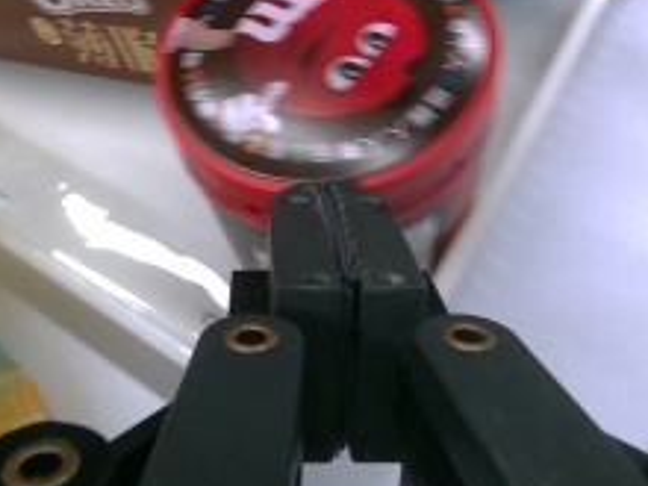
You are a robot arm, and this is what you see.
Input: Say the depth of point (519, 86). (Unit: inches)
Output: 7.8 inches
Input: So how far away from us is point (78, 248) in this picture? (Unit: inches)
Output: 7.7 inches
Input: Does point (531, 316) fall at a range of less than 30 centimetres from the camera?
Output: yes
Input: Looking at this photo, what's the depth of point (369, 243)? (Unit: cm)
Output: 8.6 centimetres
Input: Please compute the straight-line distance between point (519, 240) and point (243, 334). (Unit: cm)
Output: 12.1 centimetres
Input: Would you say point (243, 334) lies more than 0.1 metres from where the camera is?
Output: no
